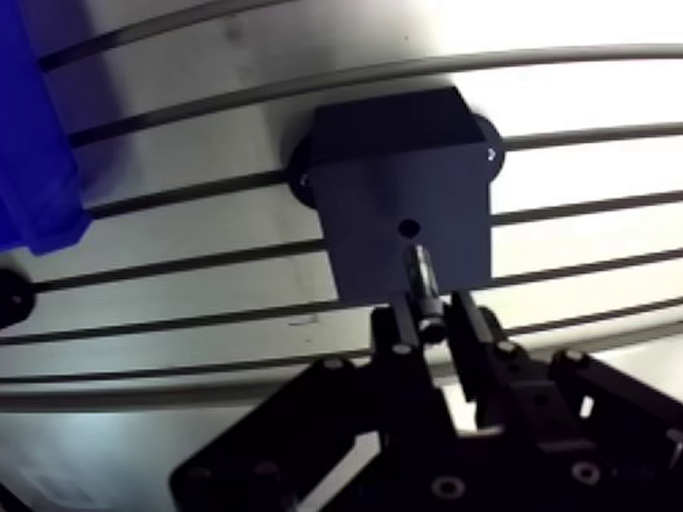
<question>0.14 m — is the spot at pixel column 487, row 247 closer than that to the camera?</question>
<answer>No</answer>
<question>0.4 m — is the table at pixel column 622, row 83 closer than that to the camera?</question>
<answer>Yes</answer>
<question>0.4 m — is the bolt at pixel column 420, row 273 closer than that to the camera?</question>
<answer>Yes</answer>
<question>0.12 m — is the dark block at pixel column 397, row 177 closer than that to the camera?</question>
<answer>No</answer>
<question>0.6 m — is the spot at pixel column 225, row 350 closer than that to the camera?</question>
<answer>Yes</answer>
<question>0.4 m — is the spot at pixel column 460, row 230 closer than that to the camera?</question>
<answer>Yes</answer>
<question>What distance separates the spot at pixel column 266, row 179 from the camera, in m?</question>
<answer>About 0.299 m</answer>
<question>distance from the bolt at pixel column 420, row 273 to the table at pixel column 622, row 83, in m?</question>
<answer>About 0.176 m</answer>
